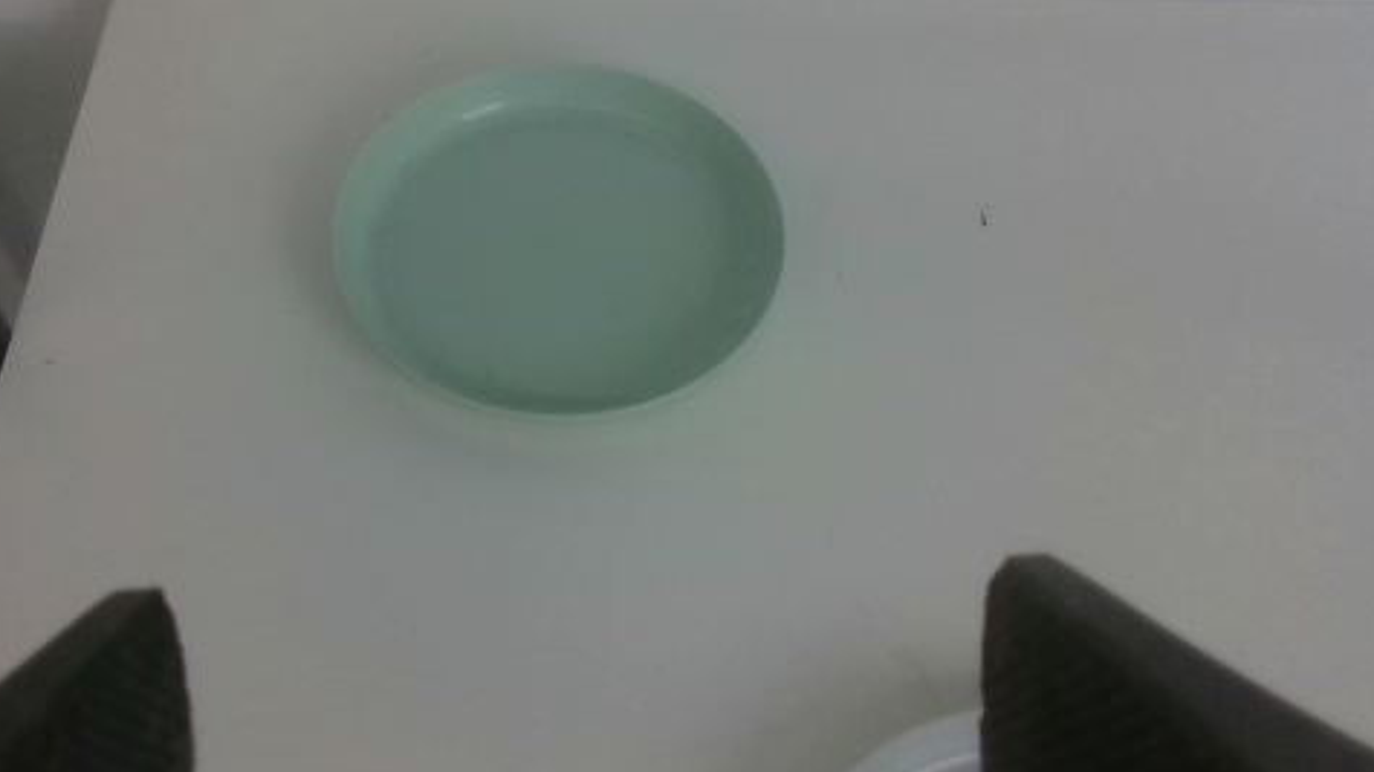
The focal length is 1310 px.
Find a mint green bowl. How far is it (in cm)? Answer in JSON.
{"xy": [559, 244], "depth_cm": 56.0}
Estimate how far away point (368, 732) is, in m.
0.440
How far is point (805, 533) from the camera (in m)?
0.484
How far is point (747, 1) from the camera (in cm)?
65.5
